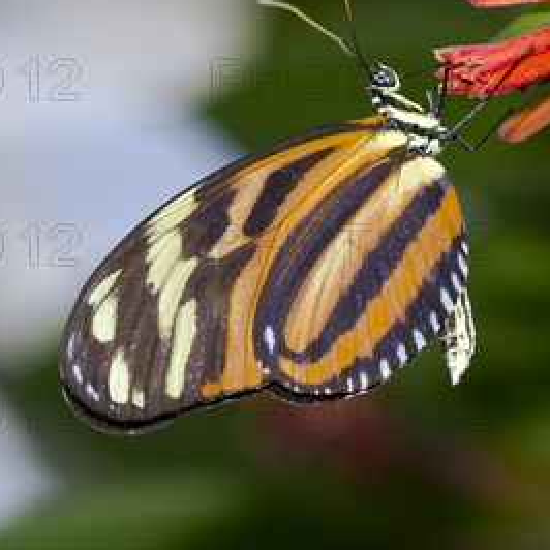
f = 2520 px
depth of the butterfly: 26.3 cm
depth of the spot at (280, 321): 25.5 cm
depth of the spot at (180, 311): 25.7 cm
